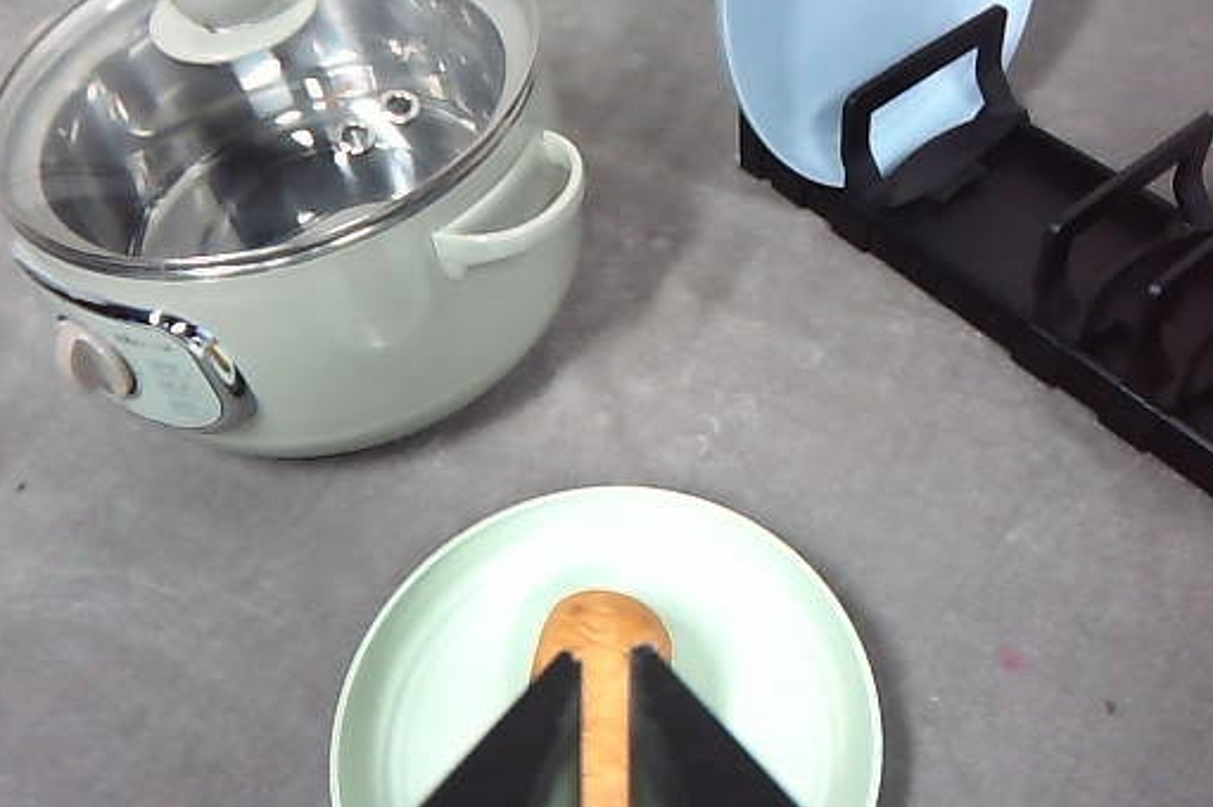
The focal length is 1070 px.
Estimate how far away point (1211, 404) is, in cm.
46.8
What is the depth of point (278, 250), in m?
0.394
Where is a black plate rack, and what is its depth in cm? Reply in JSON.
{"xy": [1000, 183], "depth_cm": 55.8}
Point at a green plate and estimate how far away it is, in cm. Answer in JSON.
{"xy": [767, 646], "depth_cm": 42.3}
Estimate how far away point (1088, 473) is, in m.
0.460
